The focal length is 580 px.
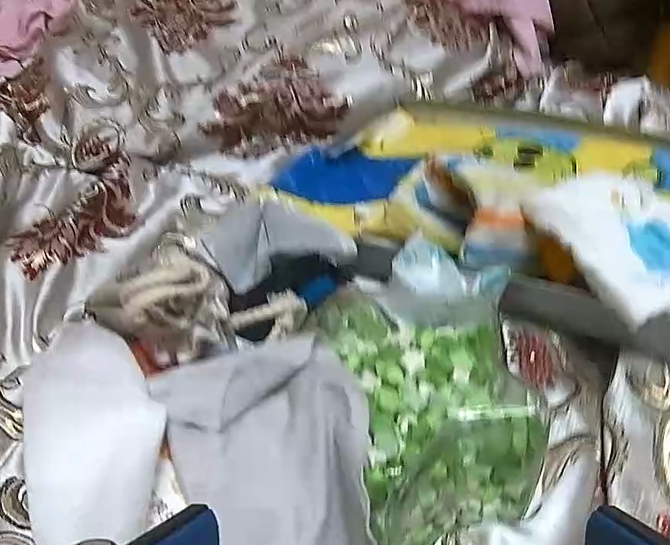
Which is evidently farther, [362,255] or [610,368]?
[362,255]

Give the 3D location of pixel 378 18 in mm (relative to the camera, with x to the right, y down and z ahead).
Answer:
(48, -340, 711)

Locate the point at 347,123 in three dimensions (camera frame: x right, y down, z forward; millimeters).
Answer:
(12, -177, 667)

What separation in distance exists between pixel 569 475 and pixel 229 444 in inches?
6.48

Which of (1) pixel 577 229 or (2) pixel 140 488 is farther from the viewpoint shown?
(1) pixel 577 229

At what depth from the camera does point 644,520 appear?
0.748 feet

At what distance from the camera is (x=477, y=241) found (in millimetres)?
351

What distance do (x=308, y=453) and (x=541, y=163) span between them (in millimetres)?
392

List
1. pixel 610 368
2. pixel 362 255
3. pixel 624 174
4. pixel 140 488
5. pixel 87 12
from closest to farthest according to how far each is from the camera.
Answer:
pixel 140 488, pixel 610 368, pixel 362 255, pixel 624 174, pixel 87 12

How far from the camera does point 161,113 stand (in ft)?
2.04

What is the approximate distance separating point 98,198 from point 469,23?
22.50 inches

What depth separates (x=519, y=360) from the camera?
1.073 ft

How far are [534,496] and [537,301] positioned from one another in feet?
0.43

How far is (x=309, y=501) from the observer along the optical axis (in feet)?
0.73

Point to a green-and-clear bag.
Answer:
(443, 431)

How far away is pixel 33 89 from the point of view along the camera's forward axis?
24.91 inches

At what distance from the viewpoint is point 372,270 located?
1.280 ft

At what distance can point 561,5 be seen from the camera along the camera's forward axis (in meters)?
0.76

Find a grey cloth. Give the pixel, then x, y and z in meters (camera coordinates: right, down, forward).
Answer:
(273, 446), at (-0.027, 0.072, 0.233)
